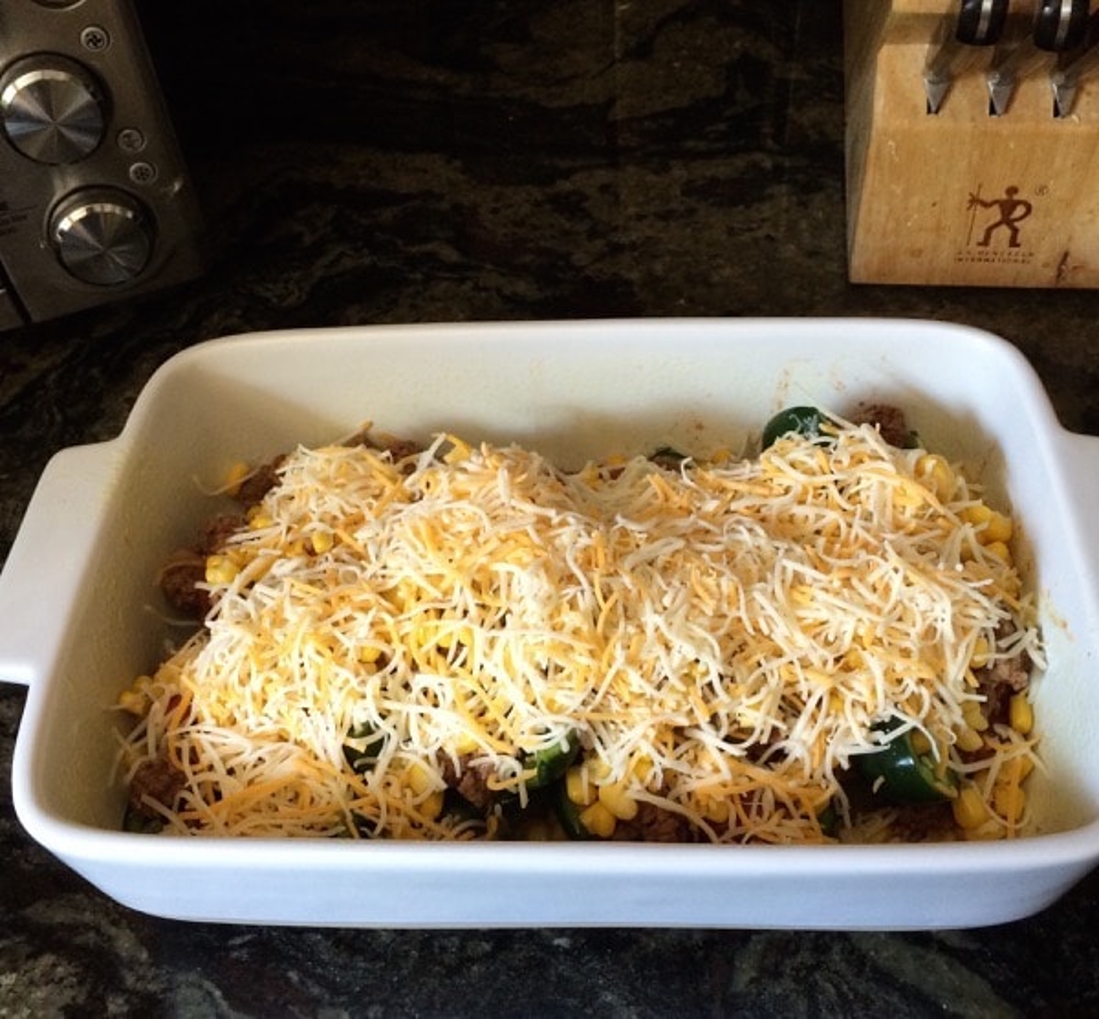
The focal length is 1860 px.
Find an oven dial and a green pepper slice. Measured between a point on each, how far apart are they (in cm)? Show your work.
Oven dial: pixel (103, 237), depth ≈ 67.3 cm
Green pepper slice: pixel (907, 770), depth ≈ 55.2 cm
Difference across the image ≈ 32.0 cm
Depth difference = 67.3 - 55.2 = 12.1 cm
Distance = √(difference across the image² + depth difference²) = √(32.0² + 12.1²) = 34.2 cm
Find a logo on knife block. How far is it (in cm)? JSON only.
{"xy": [997, 228], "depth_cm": 70.6}
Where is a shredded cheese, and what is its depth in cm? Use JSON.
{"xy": [581, 636], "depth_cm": 54.7}
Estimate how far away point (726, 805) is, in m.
0.544
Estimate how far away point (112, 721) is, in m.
0.567
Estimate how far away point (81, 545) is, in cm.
56.6
